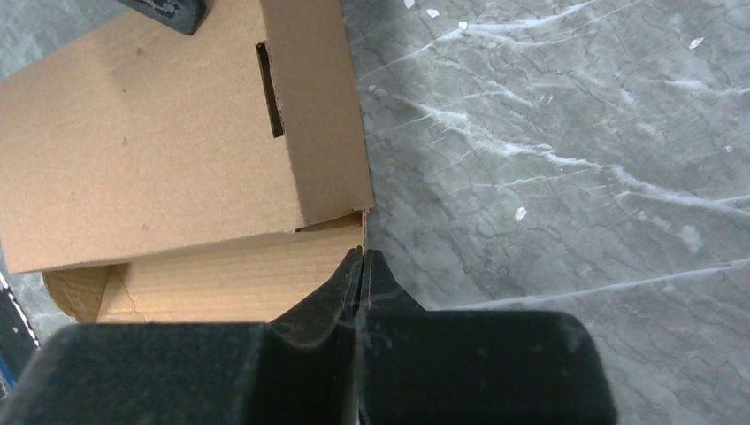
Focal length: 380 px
<question>How far ahead, along the approach direction, is the box at column 183, row 139 from the gripper fingers?</question>
<answer>The gripper's remaining advance to be level with the box at column 183, row 139 is 2.6cm.</answer>
<question>How far do I need to slide sideways to line up with the box at column 183, row 139?</question>
<answer>Centering the tool tip on the box at column 183, row 139 calls for a sideways translation of 6.6cm left.</answer>
